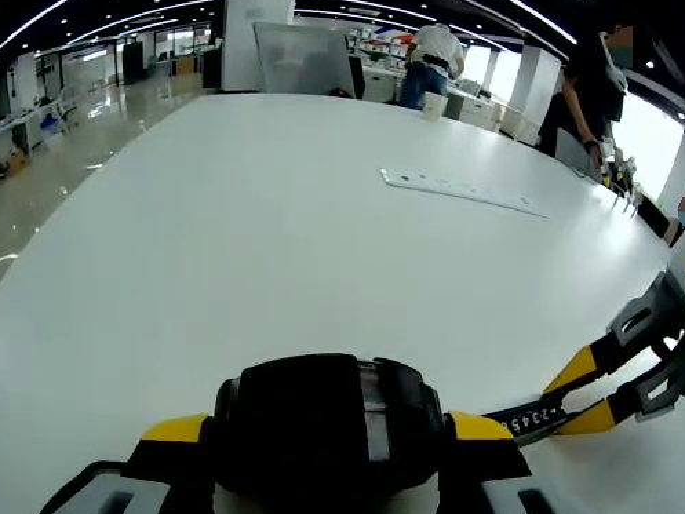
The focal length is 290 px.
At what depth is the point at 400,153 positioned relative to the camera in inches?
19.05

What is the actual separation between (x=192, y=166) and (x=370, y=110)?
1.850ft

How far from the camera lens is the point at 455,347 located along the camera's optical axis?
193mm

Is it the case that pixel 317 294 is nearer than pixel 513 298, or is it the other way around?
pixel 317 294

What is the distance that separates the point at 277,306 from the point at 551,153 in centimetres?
141.1

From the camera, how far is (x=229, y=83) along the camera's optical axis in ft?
10.574

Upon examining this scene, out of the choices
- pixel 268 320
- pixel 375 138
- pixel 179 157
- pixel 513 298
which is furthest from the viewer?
pixel 375 138

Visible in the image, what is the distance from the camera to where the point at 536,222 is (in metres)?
0.388

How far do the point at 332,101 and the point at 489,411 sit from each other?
86.7 centimetres

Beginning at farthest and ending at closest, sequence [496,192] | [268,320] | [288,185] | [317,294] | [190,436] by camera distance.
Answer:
1. [496,192]
2. [288,185]
3. [317,294]
4. [268,320]
5. [190,436]

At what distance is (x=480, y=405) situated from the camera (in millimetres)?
158

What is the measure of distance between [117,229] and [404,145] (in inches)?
19.63

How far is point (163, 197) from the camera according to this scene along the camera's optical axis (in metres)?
0.290

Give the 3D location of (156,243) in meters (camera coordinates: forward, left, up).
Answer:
(0.232, 0.174, 0.016)

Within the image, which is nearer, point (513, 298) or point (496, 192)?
point (513, 298)

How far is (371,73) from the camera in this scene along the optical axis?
2333 millimetres

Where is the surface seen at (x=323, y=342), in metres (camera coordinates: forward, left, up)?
(0.184, 0.013, -0.056)

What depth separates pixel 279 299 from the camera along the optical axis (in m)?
0.206

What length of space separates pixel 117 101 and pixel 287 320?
15.788 feet

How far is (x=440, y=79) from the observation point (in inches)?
81.45

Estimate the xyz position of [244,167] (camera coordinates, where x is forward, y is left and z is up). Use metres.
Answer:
(0.364, 0.131, 0.123)

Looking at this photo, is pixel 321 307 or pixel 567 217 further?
pixel 567 217

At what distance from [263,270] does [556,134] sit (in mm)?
1442
